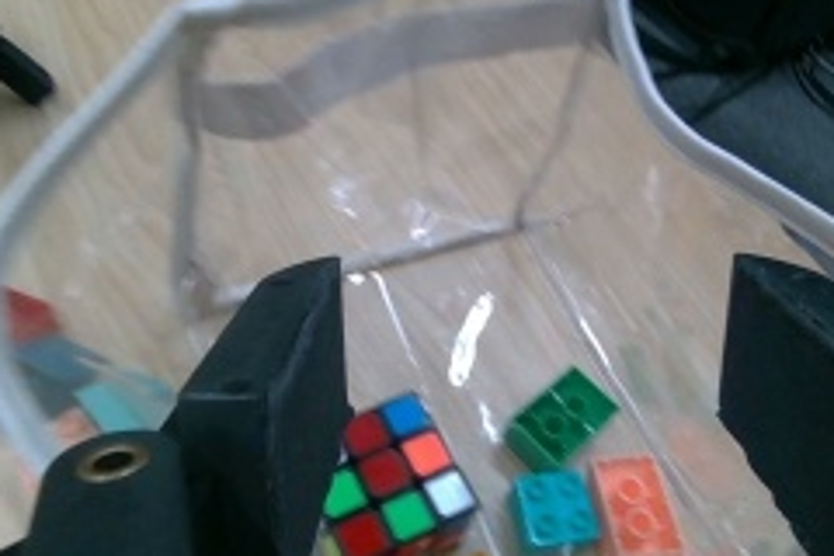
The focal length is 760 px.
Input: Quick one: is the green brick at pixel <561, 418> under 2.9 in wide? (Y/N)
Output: Y
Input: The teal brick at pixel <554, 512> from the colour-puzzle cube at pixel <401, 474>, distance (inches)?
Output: 3.1 in
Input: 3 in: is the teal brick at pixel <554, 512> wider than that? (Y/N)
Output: N
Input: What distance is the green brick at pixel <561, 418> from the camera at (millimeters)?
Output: 358 mm
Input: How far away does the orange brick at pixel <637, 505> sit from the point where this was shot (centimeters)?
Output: 34.4 cm
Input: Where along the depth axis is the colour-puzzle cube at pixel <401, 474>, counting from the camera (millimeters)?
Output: 290 mm
